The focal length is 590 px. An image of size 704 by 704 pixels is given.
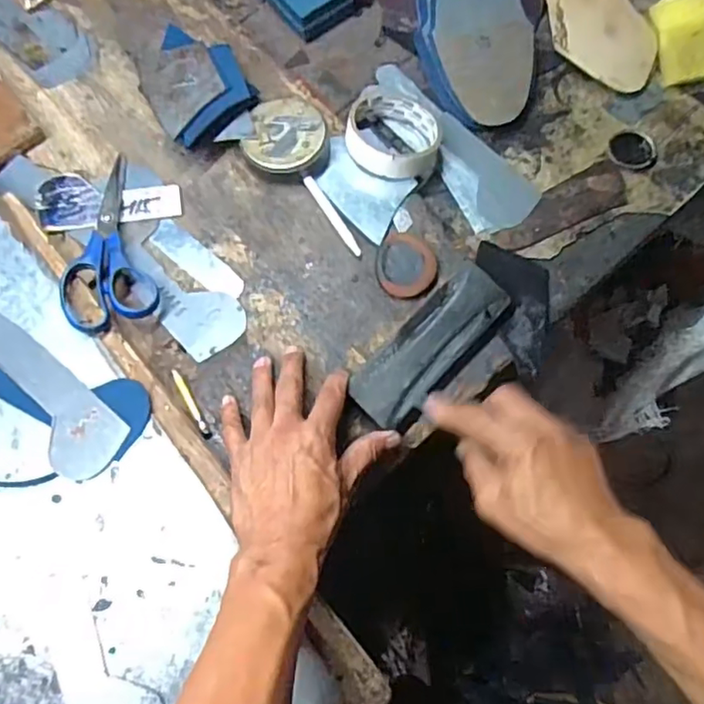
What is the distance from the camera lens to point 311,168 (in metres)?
0.531

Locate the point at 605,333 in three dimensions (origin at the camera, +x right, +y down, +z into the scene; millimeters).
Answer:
(348, -25, 812)

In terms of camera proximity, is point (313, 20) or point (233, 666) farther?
point (313, 20)

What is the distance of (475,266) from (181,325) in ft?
0.817

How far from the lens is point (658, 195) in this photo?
54.1 cm

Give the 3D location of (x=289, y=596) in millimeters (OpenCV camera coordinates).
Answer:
(-35, 136, 330)

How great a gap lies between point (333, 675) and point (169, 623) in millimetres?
115

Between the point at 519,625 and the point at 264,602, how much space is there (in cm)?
112.3

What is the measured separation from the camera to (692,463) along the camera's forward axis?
1.336 metres

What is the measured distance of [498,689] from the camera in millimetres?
1219

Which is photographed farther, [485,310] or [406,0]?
[406,0]

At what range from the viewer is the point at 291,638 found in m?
0.313

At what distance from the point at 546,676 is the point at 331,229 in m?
1.152

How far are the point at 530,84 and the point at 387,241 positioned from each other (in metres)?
0.222

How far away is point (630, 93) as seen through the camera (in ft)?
1.888

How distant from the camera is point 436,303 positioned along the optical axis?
48.7 centimetres

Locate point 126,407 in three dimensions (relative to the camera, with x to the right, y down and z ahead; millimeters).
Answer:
(-169, 41, 443)

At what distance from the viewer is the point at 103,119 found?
55.4 cm

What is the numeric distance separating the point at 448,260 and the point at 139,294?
264 millimetres

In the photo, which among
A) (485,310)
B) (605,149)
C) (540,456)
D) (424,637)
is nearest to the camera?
(540,456)

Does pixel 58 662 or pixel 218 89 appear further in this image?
pixel 218 89

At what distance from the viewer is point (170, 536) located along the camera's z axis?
417 millimetres

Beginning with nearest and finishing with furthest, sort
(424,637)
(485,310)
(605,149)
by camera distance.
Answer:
(485,310) → (605,149) → (424,637)
